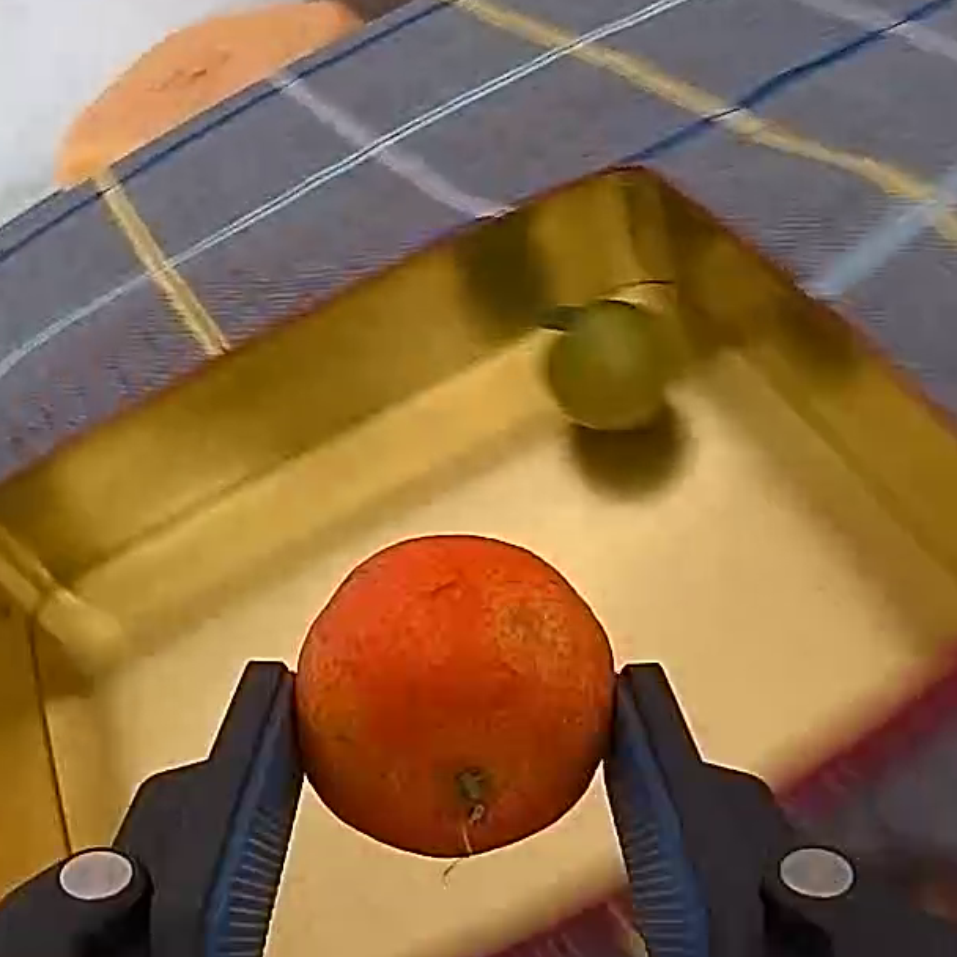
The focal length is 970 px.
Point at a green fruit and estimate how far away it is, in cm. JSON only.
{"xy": [609, 362], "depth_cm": 25.2}
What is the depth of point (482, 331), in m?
0.295
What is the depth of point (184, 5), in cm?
150.0
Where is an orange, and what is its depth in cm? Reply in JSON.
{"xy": [452, 668], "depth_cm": 10.2}
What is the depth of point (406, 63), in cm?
46.5
